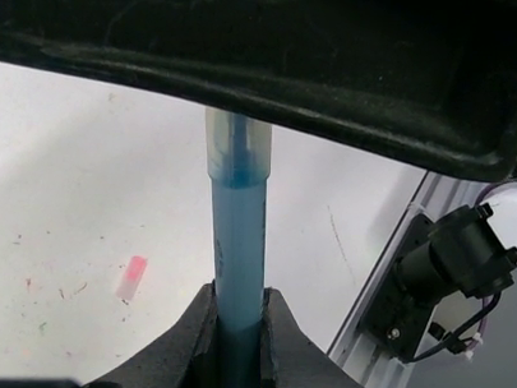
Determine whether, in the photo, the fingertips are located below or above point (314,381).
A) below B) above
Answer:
B
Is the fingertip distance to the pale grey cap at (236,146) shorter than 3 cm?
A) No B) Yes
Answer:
A
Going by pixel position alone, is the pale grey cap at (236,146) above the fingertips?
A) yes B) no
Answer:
A
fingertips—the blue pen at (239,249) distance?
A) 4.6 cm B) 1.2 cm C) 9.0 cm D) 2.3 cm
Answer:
A
